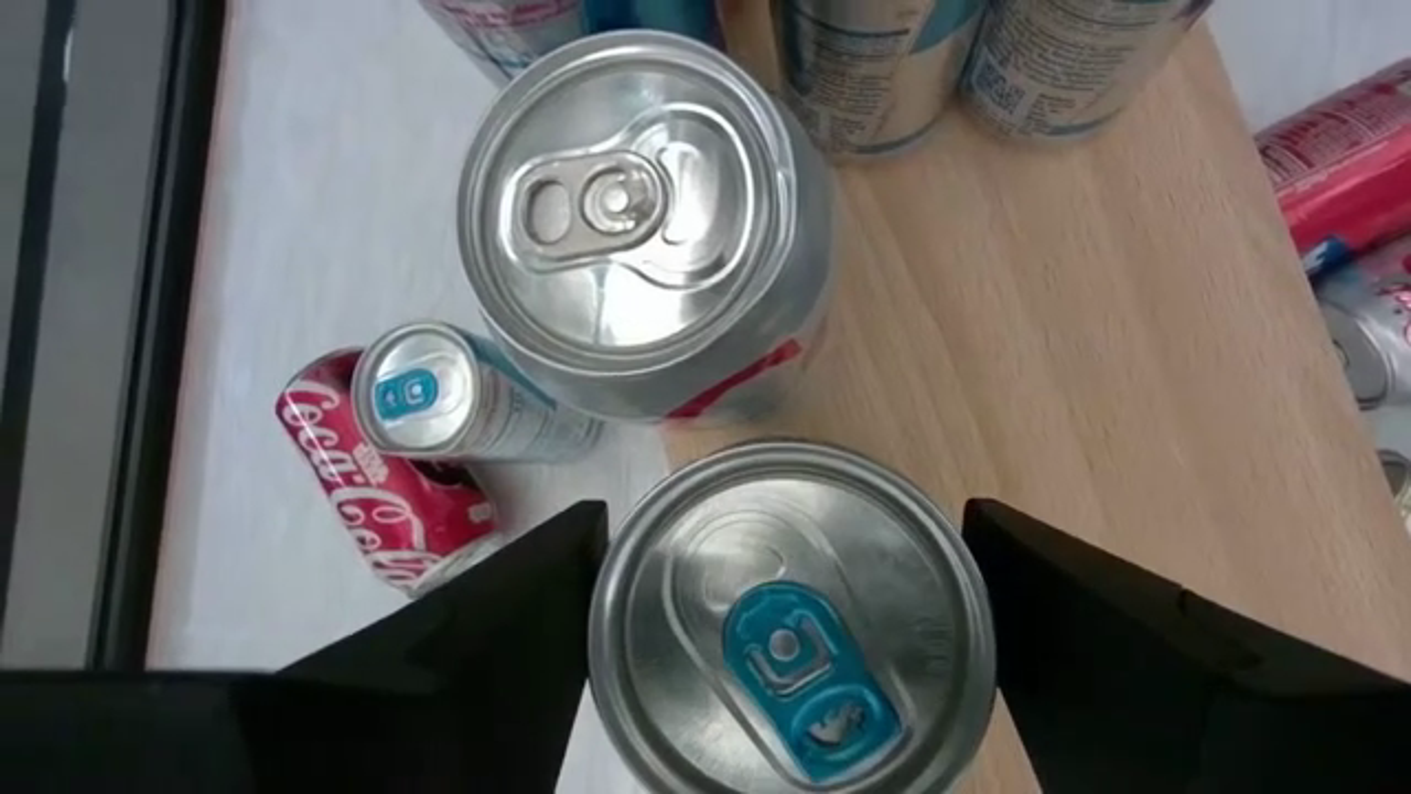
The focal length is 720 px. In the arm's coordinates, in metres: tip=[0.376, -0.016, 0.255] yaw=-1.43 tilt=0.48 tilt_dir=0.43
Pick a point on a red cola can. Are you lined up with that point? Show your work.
Red cola can: at (362, 477)
Going straight down, the gripper lands at: (777, 528)
Offset right in the picture ~ -0.206 m
Offset up in the picture ~ 0.011 m
Picture right, in the arm's axes = (cos(yaw), sin(yaw)) = (cos(-1.43), sin(-1.43)) = (0.140, -0.990)
Picture up, in the arm's axes = (-sin(yaw), cos(yaw)) = (0.990, 0.140)
Move = offset right * picture right + offset up * picture up = -0.206 * (0.140, -0.990) + 0.011 * (0.990, 0.140) = (-0.018, 0.205) m
Target = tip + move = (0.376, -0.016) + (-0.018, 0.205) = (0.358, 0.189) m
Length of the move = sqrt((-0.018)**2 + 0.205**2) = 0.206 m
Lined up (within 0.02 m)? 0.206 >= 0.02, so no
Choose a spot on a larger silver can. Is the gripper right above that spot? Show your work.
Larger silver can: at (629, 210)
Going straight down, the gripper lands at: (777, 528)
Offset right in the picture ~ -0.020 m
Offset up in the picture ~ 0.048 m
Picture right, in the arm's axes = (cos(yaw), sin(yaw)) = (cos(-1.43), sin(-1.43)) = (0.140, -0.990)
Picture up, in the arm's axes = (-sin(yaw), cos(yaw)) = (0.990, 0.140)
Move = offset right * picture right + offset up * picture up = -0.020 * (0.140, -0.990) + 0.048 * (0.990, 0.140) = (0.045, 0.027) m
Target = tip + move = (0.376, -0.016) + (0.045, 0.027) = (0.421, 0.011) m
Length of the move = sqrt(0.045**2 + 0.027**2) = 0.052 m
Lined up (within 0.02 m)? 0.052 >= 0.02, so no
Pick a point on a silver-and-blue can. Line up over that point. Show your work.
Silver-and-blue can: at (796, 629)
Going straight down, the gripper lands at: (777, 528)
Offset right in the picture ~ 0.005 m
Offset up in the picture ~ -0.011 m
Picture right, in the arm's axes = (cos(yaw), sin(yaw)) = (cos(-1.43), sin(-1.43)) = (0.140, -0.990)
Picture up, in the arm's axes = (-sin(yaw), cos(yaw)) = (0.990, 0.140)
Move = offset right * picture right + offset up * picture up = 0.005 * (0.140, -0.990) + (-0.011) * (0.990, 0.140) = (-0.010, -0.006) m
Target = tip + move = (0.376, -0.016) + (-0.010, -0.006) = (0.366, -0.022) m
Length of the move = sqrt((-0.010)**2 + (-0.006)**2) = 0.012 m
Already lined up (within 0.02 m)? 0.012 < 0.02, so yes
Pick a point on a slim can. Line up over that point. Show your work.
Slim can: at (424, 395)
Going straight down, the gripper lands at: (777, 528)
Offset right in the picture ~ -0.135 m
Offset up in the picture ~ 0.040 m
Picture right, in the arm's axes = (cos(yaw), sin(yaw)) = (cos(-1.43), sin(-1.43)) = (0.140, -0.990)
Picture up, in the arm's axes = (-sin(yaw), cos(yaw)) = (0.990, 0.140)
Move = offset right * picture right + offset up * picture up = -0.135 * (0.140, -0.990) + 0.040 * (0.990, 0.140) = (0.021, 0.139) m
Target = tip + move = (0.376, -0.016) + (0.021, 0.139) = (0.397, 0.123) m
Length of the move = sqrt(0.021**2 + 0.139**2) = 0.141 m
Already lined up (within 0.02 m)? 0.141 >= 0.02, so no
